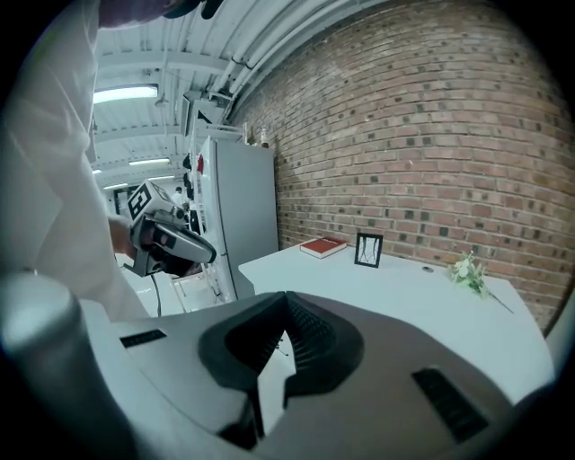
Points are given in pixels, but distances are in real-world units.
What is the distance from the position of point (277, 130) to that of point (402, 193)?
115.0 cm

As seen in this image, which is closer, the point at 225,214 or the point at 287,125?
the point at 225,214

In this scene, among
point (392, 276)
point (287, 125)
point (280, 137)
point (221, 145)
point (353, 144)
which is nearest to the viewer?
point (392, 276)

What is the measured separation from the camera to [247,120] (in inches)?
58.12

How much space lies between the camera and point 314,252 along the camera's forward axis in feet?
2.321

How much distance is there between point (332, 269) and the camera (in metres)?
0.573

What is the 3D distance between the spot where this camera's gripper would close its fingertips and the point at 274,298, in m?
0.010

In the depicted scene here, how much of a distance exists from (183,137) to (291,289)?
3.967 m

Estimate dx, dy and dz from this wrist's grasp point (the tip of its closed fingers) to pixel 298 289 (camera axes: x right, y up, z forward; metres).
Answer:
(0.043, -0.167, 0.351)

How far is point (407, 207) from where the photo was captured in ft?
1.774

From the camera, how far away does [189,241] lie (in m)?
0.178

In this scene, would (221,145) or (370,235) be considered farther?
(221,145)

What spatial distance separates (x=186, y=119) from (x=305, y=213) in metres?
2.741

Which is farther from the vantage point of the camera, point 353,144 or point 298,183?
point 298,183

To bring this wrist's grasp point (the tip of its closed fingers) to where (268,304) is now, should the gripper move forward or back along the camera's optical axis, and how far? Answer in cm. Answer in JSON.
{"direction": "back", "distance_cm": 1.8}

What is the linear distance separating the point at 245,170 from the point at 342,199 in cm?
73.7

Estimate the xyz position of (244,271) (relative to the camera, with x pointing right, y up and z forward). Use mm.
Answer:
(-202, -203, 595)

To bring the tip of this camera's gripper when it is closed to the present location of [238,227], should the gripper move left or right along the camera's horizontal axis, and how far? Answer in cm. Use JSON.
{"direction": "left", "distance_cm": 37.4}

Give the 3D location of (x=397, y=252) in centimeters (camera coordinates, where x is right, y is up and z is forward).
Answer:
(58.0, -13.4, 60.7)

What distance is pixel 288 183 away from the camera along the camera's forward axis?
113.3cm

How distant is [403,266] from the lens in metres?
0.517

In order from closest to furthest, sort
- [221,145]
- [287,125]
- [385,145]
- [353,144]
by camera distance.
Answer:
1. [385,145]
2. [353,144]
3. [221,145]
4. [287,125]

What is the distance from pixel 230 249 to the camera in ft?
3.187

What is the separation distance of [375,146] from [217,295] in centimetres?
197.9

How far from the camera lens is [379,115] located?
517mm

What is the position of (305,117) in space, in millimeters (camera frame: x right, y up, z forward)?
(124, 844, 866)

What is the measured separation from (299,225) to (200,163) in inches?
36.96
